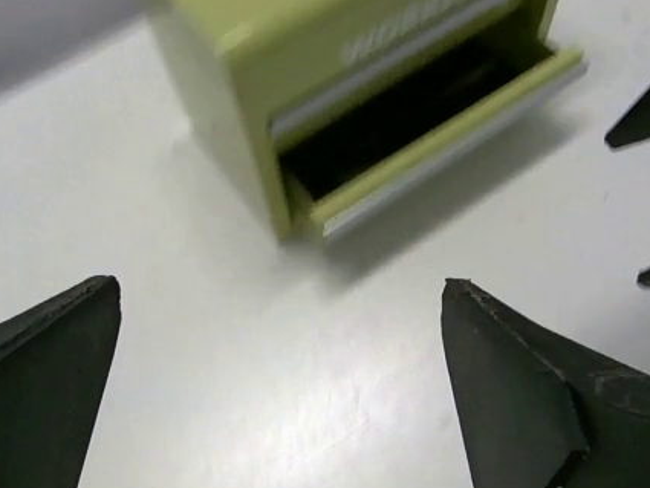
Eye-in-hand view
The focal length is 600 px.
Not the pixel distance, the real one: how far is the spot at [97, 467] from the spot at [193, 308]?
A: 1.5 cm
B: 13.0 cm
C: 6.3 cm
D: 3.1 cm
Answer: B
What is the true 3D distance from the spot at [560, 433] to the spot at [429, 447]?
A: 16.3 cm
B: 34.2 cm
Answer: B
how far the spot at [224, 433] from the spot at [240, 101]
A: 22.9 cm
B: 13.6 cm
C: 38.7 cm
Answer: A
